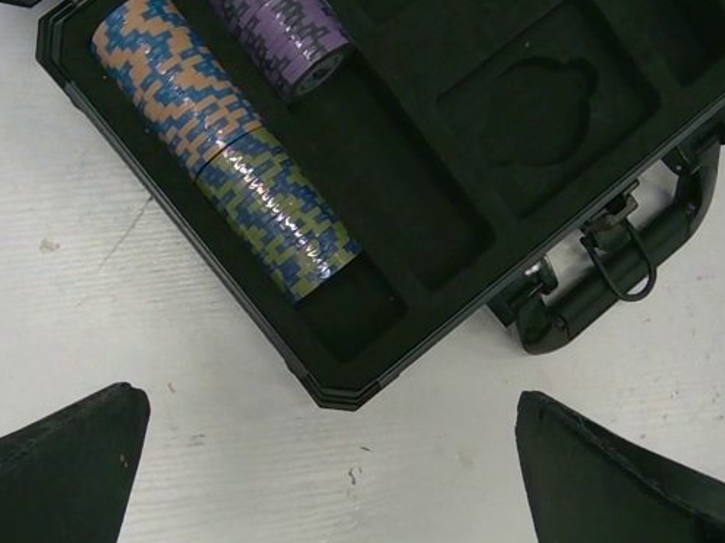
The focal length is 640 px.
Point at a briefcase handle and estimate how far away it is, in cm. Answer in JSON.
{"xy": [626, 249], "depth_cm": 32.8}
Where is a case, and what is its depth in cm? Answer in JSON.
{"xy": [528, 81], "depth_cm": 30.5}
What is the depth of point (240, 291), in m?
0.27
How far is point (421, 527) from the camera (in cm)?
34.4
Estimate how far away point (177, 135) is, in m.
0.25
